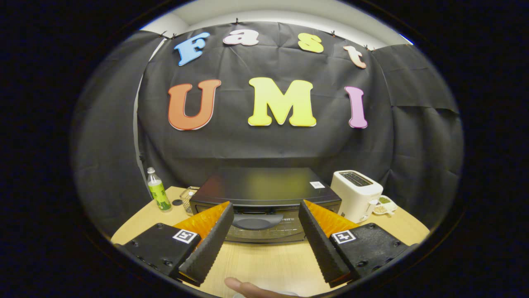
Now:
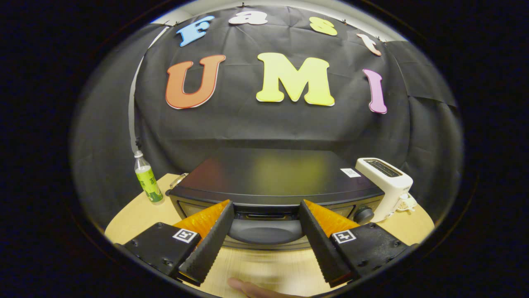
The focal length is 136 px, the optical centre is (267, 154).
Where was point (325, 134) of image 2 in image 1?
[307, 151]
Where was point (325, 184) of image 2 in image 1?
[294, 193]
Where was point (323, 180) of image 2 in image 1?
[294, 190]
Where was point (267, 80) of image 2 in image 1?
[257, 105]
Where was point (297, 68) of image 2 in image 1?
[283, 93]
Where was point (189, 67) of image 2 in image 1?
[188, 90]
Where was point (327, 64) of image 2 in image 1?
[311, 86]
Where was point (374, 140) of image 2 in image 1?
[356, 153]
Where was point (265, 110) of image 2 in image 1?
[256, 132]
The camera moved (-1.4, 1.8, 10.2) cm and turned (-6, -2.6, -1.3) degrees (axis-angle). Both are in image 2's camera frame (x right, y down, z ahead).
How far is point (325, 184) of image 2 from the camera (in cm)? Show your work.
Same point in image 1: (294, 193)
Lens distortion: too large to triangulate
Estimated depth ~ 18.3 cm
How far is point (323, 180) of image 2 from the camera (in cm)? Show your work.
Same point in image 1: (294, 190)
Lens distortion: too large to triangulate
Estimated depth ~ 19.5 cm
